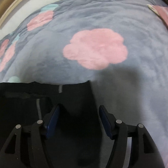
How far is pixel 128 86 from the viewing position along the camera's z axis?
134 mm

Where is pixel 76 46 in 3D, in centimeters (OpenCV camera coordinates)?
(-1.8, -9.5, 18.5)

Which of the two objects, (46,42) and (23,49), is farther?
(23,49)

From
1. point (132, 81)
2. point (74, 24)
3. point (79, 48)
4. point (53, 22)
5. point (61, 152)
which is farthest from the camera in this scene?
point (53, 22)

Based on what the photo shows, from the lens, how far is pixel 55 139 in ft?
0.347

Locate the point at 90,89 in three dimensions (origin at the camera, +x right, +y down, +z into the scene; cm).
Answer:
(1.3, 1.0, 14.8)

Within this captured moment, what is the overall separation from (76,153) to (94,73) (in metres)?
0.156

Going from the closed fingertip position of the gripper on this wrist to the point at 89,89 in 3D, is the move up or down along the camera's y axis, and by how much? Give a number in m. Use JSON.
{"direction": "up", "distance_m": 0.029}

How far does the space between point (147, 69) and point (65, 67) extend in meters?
0.183

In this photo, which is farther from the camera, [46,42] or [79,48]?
[46,42]

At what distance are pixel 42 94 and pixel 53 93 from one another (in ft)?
0.085

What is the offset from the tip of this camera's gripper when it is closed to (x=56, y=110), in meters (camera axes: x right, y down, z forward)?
(-0.030, -0.006, -0.034)

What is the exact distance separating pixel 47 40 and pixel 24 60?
4.68 inches

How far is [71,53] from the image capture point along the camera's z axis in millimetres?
182

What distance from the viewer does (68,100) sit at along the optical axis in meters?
0.131

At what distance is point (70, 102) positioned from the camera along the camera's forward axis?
0.129 m

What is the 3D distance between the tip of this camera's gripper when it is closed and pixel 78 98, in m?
0.015

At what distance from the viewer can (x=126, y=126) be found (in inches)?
2.46

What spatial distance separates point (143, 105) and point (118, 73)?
81mm

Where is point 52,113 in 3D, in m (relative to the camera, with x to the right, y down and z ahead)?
(-0.036, 0.035, 0.084)

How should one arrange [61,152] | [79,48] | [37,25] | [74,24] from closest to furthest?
[61,152] → [79,48] → [74,24] → [37,25]

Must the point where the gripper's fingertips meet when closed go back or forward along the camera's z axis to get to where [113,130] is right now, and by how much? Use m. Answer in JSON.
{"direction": "back", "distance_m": 0.065}

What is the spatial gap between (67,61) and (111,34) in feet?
0.441

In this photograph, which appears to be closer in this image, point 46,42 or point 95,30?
point 95,30

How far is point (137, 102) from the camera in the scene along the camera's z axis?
12.2cm

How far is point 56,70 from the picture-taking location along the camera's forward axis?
179 mm

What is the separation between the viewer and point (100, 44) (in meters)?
0.168
